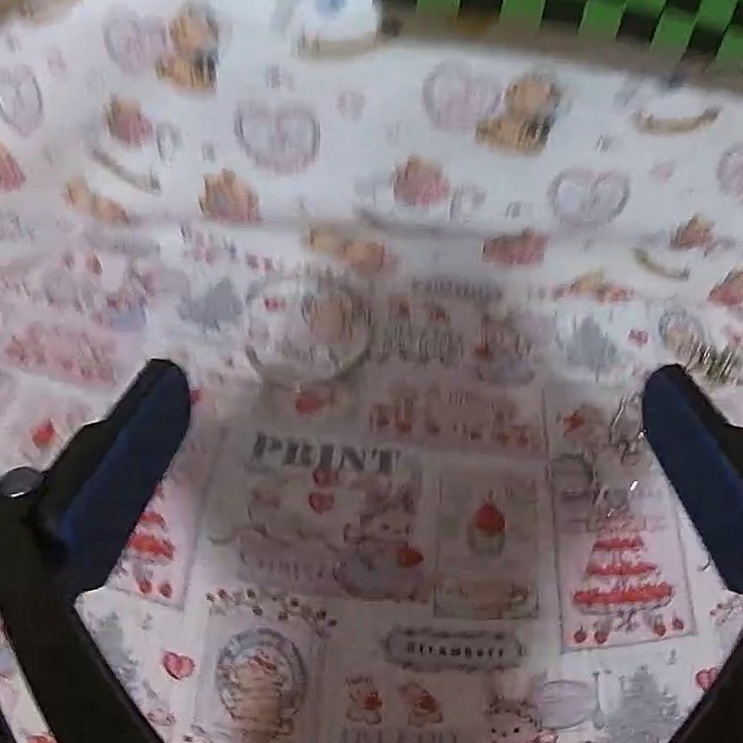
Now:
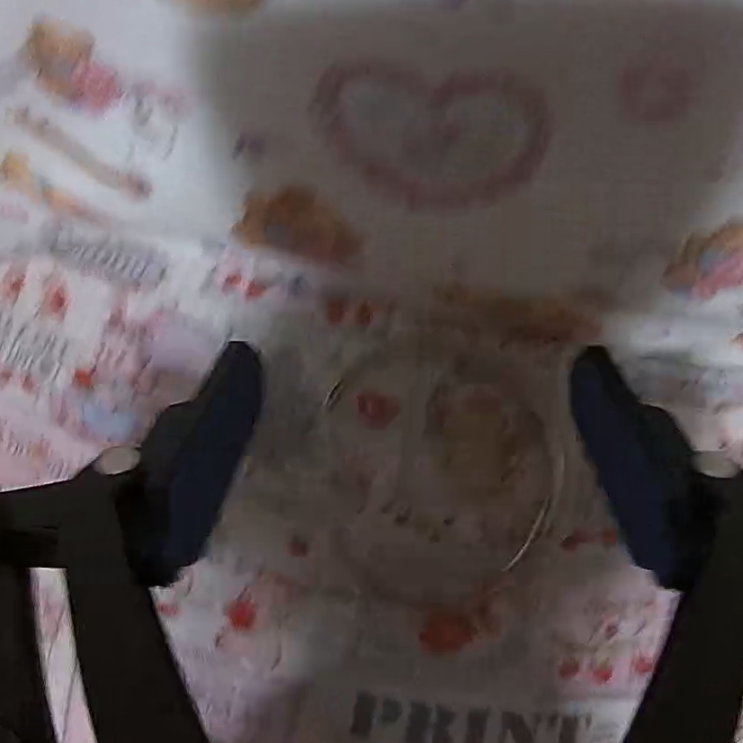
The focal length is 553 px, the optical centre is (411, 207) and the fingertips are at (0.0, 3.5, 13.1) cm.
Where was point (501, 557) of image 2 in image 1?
[340, 368]
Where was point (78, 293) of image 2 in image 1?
[107, 264]
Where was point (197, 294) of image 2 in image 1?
[176, 257]
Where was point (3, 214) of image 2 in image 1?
[58, 225]
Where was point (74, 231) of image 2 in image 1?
[103, 233]
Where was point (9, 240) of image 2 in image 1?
[61, 241]
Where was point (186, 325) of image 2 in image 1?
[171, 272]
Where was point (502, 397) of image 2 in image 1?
[344, 298]
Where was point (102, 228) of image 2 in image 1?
[124, 227]
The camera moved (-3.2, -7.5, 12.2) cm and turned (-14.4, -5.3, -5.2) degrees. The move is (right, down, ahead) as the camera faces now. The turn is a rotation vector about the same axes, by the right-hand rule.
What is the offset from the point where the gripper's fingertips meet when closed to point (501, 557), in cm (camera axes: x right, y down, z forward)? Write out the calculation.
In image 1: (340, 368)
Lens distortion: too large to triangulate
Depth: about 10.9 cm
Right of the camera: about 2.1 cm
Down from the camera: about 8.2 cm
Offset = (right, down, depth) - fingertips = (2.1, 8.2, 10.9) - (0.0, 3.5, 13.1) = (2.1, 4.7, -2.2) cm
Would closing now pinch that exact spot? no
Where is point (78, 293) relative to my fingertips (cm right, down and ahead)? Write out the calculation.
In image 1: (107, 264)
Lens distortion: significant, but it mostly cancels in the depth
Corrected for the turn = (107, 264) rotated by (14.4, 5.3, 5.2) degrees = (170, 100)
Disparity in y = 100 - 293 = -193 px
Pixels from centre = 100 - 207 = -107 px
Depth = (focal length * move down - pixels from centre * move ahead) / disparity = (553 * (-7.5) - (-107) * 12.2) / (-193) = (-4147.5 - (-1305.4)) / (-193) = -2842.1 / (-193) = 14.7 cm
Right of the camera: about -10.3 cm
Down from the camera: about 2.7 cm
Offset = (right, down, depth) - fingertips = (-10.3, 2.7, 14.7) - (0.0, 3.5, 13.1) = (-10.3, -0.8, 1.6) cm
Would closing now pinch that exact spot? no
